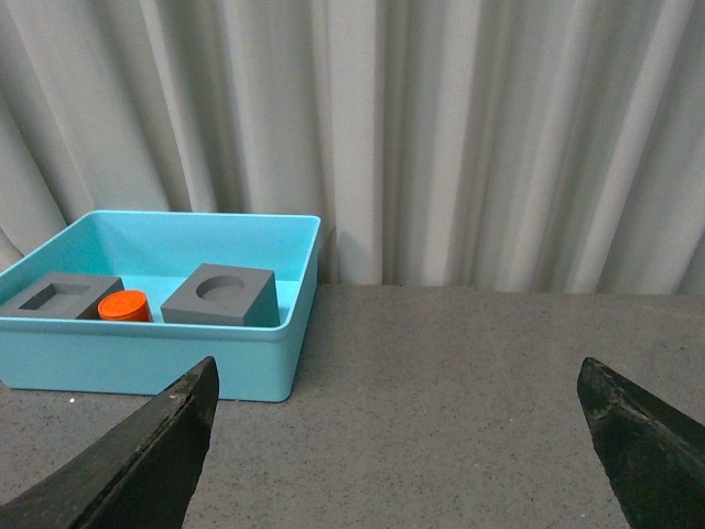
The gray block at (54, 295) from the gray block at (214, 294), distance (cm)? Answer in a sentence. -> The actual distance between the gray block at (54, 295) and the gray block at (214, 294) is close to 17.7 cm.
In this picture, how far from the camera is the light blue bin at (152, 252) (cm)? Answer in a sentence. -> The camera is separated from the light blue bin at (152, 252) by 61.4 cm.
